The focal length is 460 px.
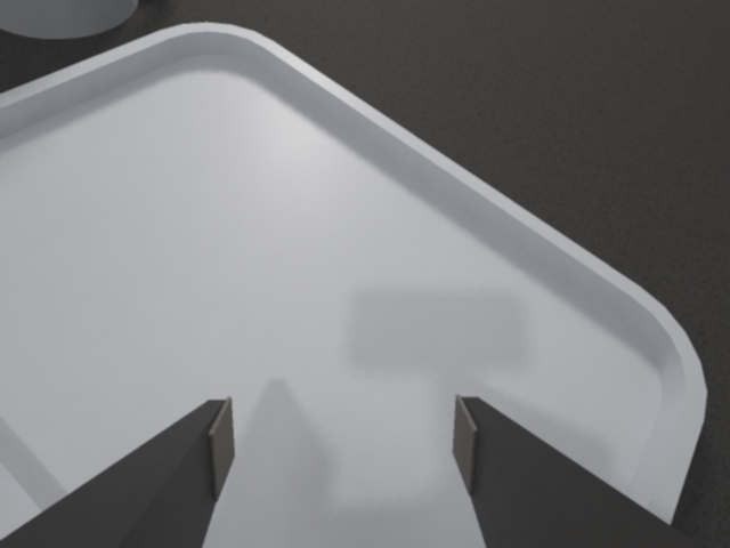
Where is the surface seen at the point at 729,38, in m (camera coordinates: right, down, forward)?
(0.274, -0.177, 0.344)

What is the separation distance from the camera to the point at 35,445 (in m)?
0.127

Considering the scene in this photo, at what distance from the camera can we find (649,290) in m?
0.198

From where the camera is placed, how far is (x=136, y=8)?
243 millimetres

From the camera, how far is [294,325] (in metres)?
0.158

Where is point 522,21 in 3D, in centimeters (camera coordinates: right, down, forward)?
(10.5, -16.8, 30.5)

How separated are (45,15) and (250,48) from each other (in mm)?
92

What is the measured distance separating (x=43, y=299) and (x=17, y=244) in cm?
2.5

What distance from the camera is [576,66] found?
0.938ft

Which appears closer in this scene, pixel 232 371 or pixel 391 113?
pixel 232 371

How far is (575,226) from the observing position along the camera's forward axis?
21.1 centimetres

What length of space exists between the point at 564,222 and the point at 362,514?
15.4 centimetres

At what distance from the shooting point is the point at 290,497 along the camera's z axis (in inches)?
5.13

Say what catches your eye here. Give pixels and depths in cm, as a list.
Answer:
- tray [300, 303]: 16.3 cm

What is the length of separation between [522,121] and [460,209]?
0.273ft

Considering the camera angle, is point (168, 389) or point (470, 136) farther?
point (470, 136)

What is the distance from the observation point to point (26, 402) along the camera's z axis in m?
0.132

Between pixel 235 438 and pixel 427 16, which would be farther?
pixel 427 16
